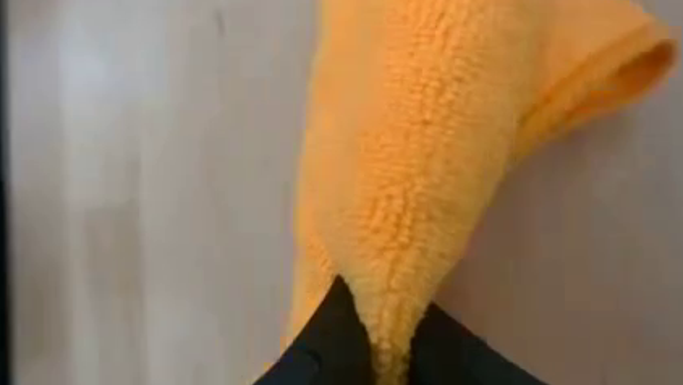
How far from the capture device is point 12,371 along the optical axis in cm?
26.3

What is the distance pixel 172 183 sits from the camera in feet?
0.751

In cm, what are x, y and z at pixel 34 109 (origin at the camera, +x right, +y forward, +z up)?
(-16.0, 27.0, 4.3)

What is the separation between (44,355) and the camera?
0.835ft

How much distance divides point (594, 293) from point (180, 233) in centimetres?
16.1

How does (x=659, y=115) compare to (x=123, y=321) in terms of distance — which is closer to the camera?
(x=659, y=115)

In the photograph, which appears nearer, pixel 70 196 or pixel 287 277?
pixel 287 277

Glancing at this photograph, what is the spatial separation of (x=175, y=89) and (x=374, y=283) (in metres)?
0.177

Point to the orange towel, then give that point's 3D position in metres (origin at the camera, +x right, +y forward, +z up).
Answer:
(377, 319), at (0.006, 0.082, -0.020)

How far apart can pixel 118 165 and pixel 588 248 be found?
0.199 m

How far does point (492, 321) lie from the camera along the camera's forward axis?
17.0cm

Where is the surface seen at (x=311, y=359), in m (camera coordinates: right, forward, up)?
(-0.004, 0.069, -0.022)

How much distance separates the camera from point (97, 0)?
0.256 meters

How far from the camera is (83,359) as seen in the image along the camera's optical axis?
24.3cm

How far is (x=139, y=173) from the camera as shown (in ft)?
0.777

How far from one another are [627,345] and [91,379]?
0.734 feet

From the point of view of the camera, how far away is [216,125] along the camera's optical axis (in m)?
0.222

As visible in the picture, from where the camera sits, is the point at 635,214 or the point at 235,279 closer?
the point at 635,214
